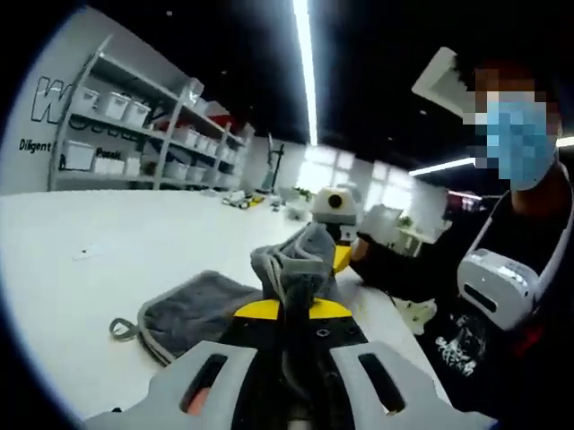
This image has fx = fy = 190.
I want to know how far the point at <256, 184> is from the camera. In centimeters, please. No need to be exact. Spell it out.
Five hundred seventy-five centimetres.
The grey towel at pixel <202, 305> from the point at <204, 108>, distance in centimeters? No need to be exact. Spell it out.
Three hundred twenty-five centimetres.
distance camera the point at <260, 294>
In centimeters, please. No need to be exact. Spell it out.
Twenty-six centimetres.
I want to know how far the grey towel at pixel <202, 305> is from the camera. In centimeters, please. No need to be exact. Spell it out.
Nineteen centimetres.
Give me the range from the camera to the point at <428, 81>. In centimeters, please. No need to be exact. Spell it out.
One hundred twenty-nine centimetres.
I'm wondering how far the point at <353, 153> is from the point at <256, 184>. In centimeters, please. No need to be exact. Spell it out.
Three hundred twenty-six centimetres.
